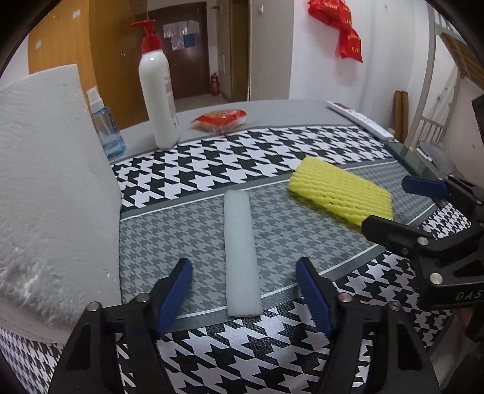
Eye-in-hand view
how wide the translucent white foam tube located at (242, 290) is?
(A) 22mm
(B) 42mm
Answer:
A
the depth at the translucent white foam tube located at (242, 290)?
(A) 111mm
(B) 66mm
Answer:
A
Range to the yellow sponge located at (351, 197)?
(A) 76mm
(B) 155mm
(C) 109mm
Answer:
B
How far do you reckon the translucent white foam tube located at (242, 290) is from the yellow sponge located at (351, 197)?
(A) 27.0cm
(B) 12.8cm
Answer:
B
